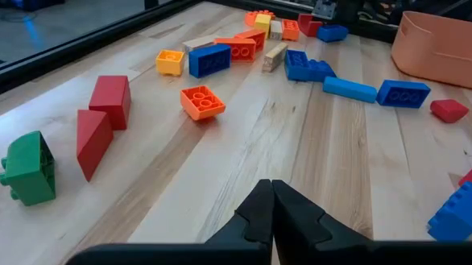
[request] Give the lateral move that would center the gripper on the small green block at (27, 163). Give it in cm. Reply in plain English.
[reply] To line the gripper up with the small green block at (27, 163), it needs to move 16.1 cm to the left.
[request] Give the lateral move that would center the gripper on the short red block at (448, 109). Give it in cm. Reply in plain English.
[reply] To line the gripper up with the short red block at (448, 109), it needs to move 25.9 cm to the right.
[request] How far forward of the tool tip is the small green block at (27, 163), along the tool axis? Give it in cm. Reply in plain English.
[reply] The remaining forward travel before the fingers are even with the small green block at (27, 163) is 6.7 cm.
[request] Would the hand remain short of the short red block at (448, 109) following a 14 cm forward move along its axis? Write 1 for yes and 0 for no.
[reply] 1
